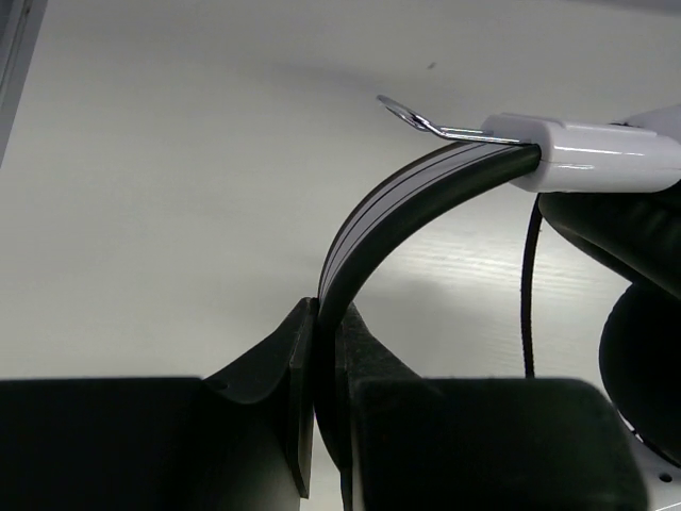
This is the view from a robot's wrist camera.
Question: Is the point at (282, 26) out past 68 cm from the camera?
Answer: no

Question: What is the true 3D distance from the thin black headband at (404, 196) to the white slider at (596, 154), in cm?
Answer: around 4.6 cm

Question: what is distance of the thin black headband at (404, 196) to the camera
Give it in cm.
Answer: around 10.9 cm

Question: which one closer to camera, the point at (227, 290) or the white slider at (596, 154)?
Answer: the white slider at (596, 154)

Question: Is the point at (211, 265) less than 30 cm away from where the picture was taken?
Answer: no

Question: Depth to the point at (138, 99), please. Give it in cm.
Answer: around 38.1 cm

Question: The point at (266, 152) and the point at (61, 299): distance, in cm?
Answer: around 22.0 cm

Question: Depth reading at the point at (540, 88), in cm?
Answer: around 38.2 cm

